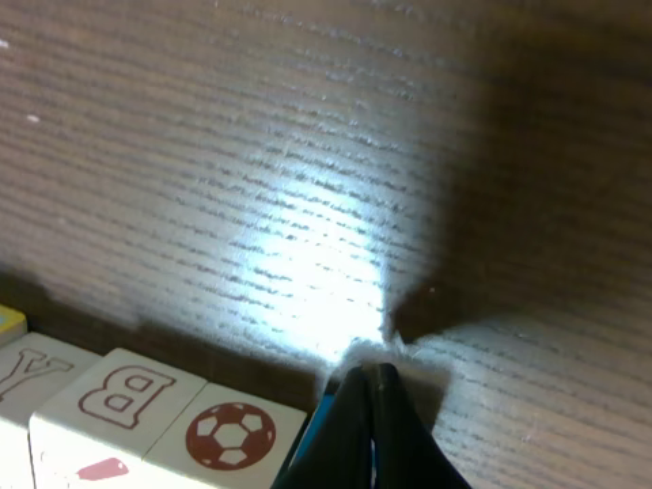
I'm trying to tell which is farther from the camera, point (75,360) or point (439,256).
point (75,360)
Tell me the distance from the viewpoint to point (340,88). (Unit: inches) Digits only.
3.5
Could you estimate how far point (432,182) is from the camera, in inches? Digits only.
3.5
